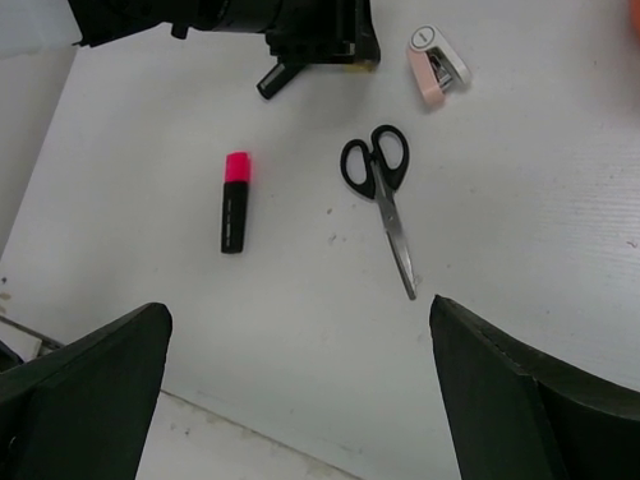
Are the camera and the scissors at (x=385, y=198) separated by more than 20 centimetres?
yep

I want to know how far the spot at (x=222, y=396) is from the camera. Use cm.
46.6

How far is the spot at (x=555, y=304) from me, looking through this camera, in cm?
35.0

How far away from the viewer does the spot at (x=96, y=310) sit, in cm?
58.8

How far does the spot at (x=212, y=307) lie from the point of view of this shot, in cm?
50.1

